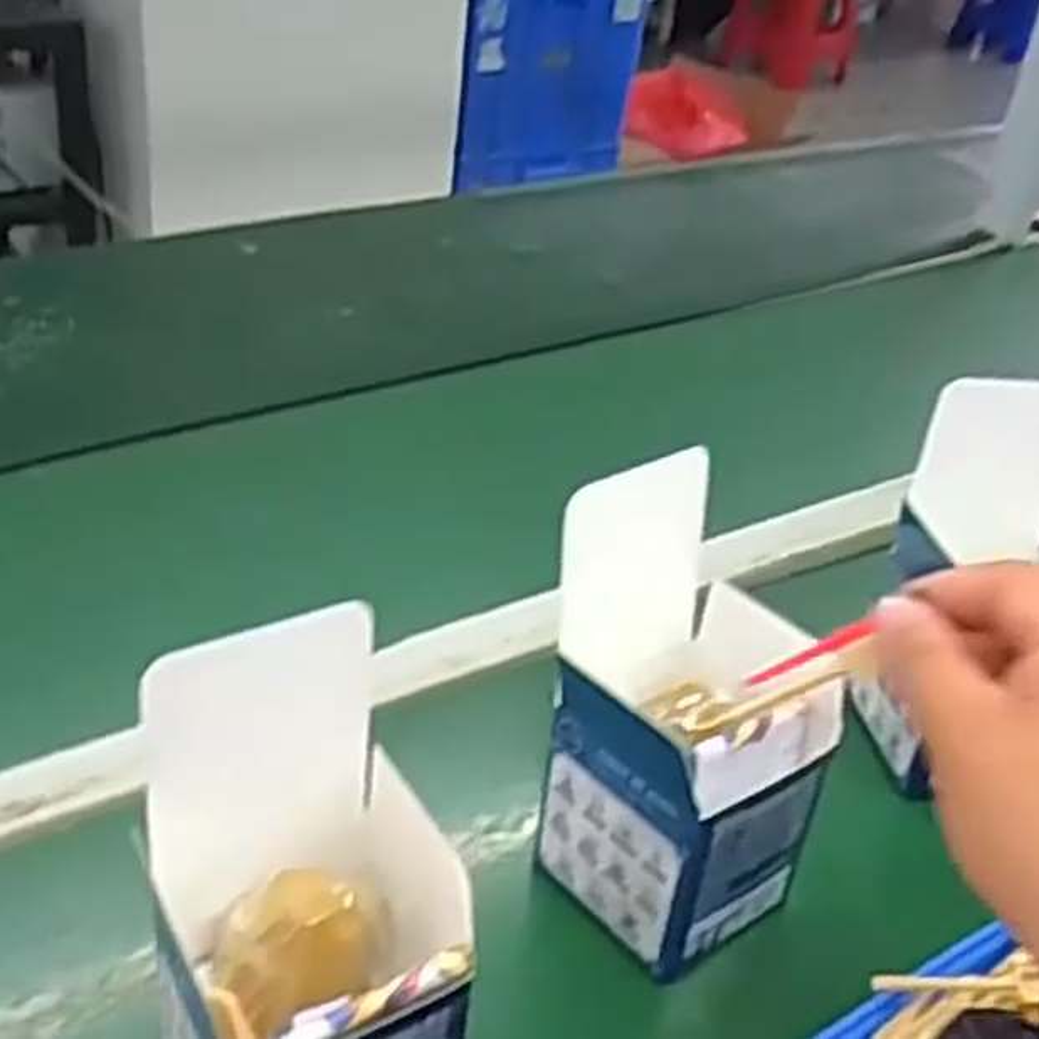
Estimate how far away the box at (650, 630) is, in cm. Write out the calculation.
Edges: (705, 446), (660, 979)
Real size ≈ 22.1 cm
Size in pixels = sqrt((705 - 660)^2 + (979 - 446)^2) = 535 px
Focal length ≈ 1300 px
Distance = focal length * real size / size in pixels = 1300 * 22.1 / 535 = 53.7 cm
